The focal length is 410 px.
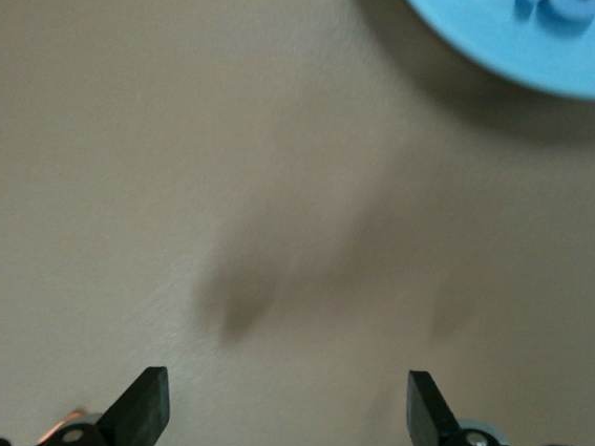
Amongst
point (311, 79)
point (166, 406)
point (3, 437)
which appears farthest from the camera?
point (3, 437)

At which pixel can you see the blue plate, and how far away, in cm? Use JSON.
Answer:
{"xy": [479, 43], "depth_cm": 15.4}

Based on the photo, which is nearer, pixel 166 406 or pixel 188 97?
pixel 166 406

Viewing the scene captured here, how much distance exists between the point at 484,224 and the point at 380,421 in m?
0.10

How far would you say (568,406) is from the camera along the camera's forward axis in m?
0.18

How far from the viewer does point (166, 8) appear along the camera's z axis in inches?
7.11

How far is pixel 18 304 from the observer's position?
0.19m

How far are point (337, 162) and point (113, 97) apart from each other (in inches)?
4.06

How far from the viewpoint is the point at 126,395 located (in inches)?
4.99

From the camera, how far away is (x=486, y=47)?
154 mm

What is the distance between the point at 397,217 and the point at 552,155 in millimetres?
72

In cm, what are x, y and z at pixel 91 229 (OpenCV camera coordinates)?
(-9.4, 0.3, 18.9)

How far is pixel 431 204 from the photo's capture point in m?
0.18

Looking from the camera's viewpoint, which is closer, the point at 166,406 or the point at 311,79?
the point at 166,406

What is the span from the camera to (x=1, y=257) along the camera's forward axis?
7.59 inches

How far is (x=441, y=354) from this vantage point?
18.0 centimetres

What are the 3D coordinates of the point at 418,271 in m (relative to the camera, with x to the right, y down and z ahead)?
(0.054, 0.022, 0.178)

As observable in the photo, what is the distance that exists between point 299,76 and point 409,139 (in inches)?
2.16
